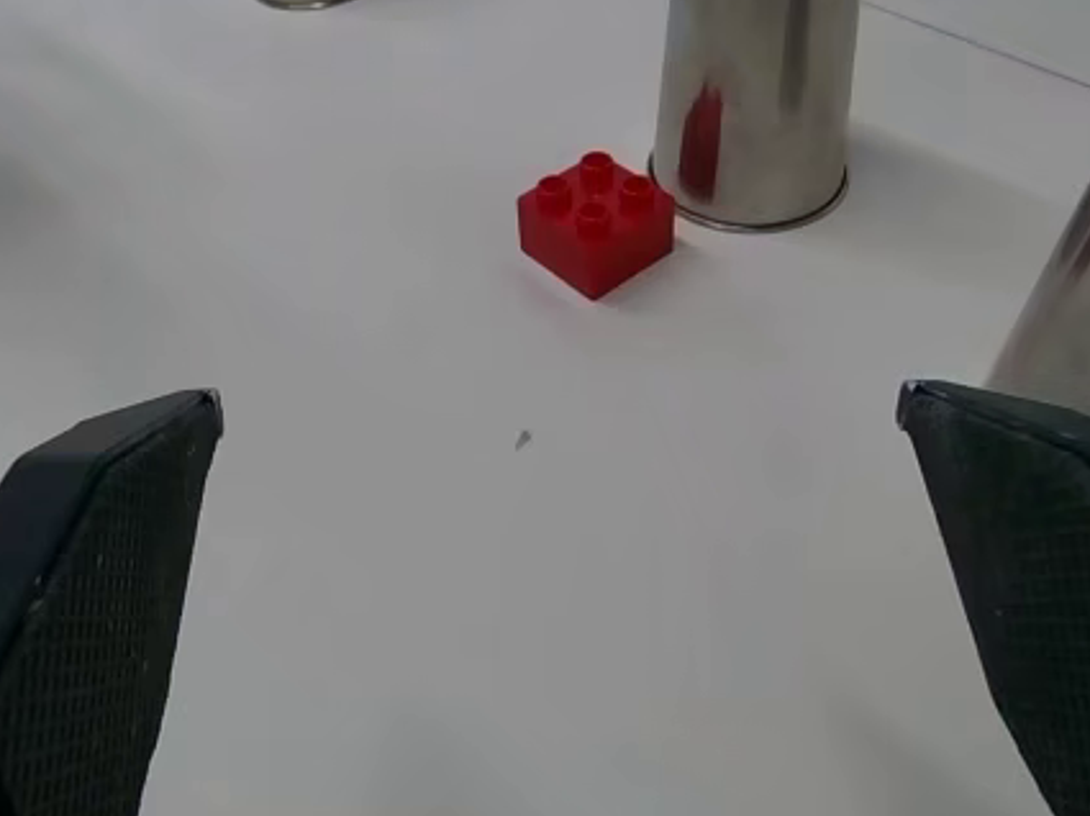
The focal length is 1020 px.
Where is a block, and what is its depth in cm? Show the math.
Position in the image: (596, 221)
Edge pixels: (536, 263), (656, 183)
Size in the image = √((656 - 536)² + (263 - 183)²) = 144 px
Actual size ≈ 4.0 cm
Distance from the camera = focal length × actual size / size in the image = 1020 × 4.0 / 144 = 28.3 cm
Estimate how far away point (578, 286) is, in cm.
28.0
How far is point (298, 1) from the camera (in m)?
0.430
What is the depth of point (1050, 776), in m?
0.077
